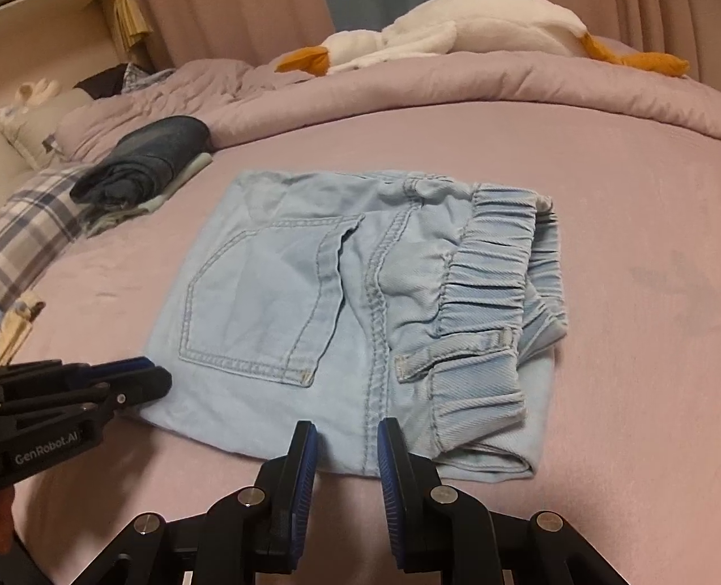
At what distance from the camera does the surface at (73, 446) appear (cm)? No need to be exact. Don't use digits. nine centimetres
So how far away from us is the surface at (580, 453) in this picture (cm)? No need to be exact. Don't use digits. nine centimetres
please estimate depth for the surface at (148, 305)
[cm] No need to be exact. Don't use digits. twenty-three centimetres
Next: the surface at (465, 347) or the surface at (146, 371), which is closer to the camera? the surface at (465, 347)
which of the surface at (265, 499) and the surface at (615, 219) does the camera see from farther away the surface at (615, 219)
